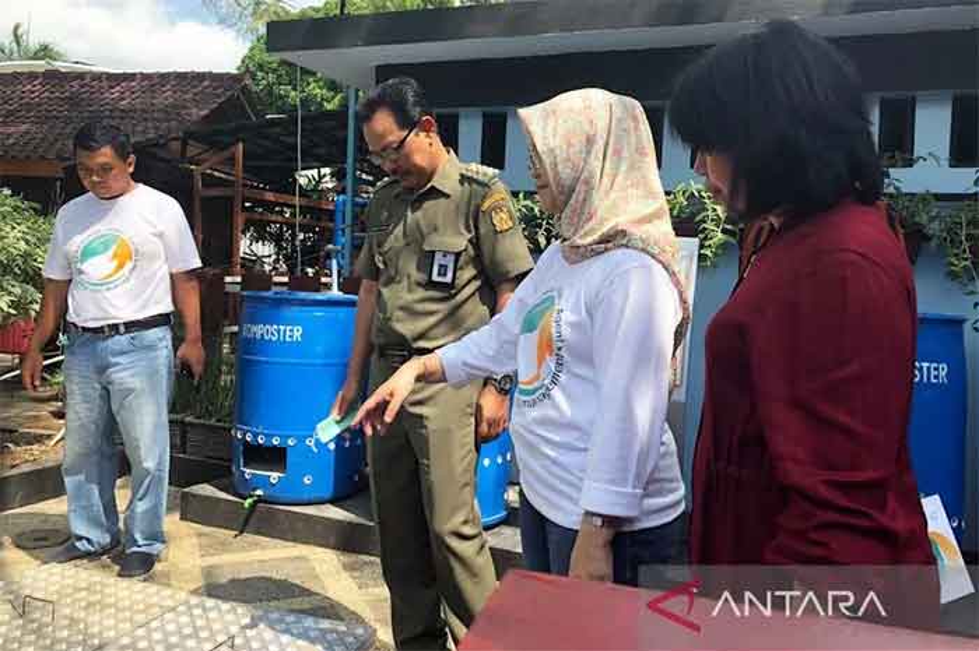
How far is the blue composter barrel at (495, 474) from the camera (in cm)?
340.2
